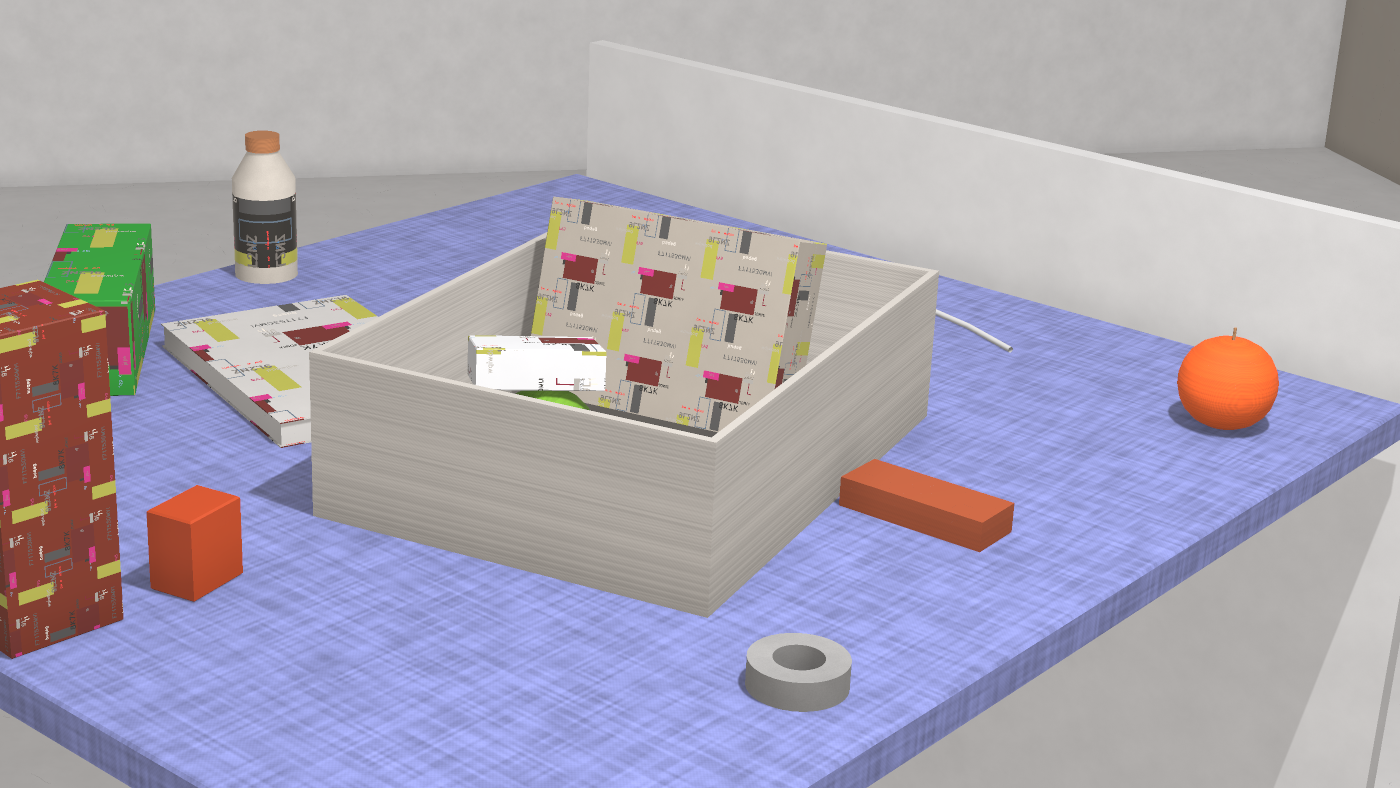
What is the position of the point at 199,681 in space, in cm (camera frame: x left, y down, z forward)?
(29.3, 16.8, 128.1)

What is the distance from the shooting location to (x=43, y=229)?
4.228 meters

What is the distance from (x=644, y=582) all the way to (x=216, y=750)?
0.307 m

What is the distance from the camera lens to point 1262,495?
1.603 m

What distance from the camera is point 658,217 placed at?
5.364 feet

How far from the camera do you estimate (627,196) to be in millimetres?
2259

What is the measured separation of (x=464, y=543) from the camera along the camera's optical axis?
57.10 inches

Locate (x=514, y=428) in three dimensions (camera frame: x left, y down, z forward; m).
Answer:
(0.119, 0.022, 1.403)

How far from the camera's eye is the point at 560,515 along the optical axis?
1409 mm

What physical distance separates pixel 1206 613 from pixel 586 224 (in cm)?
72.2

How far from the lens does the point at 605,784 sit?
1.194 m

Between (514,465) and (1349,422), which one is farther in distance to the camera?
(1349,422)

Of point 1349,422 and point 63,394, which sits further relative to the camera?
point 1349,422

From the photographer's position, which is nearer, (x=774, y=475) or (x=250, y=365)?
(x=774, y=475)

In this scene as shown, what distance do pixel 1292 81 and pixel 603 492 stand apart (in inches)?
162.33

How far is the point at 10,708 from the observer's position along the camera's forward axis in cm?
128.9

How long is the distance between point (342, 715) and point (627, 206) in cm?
105.1
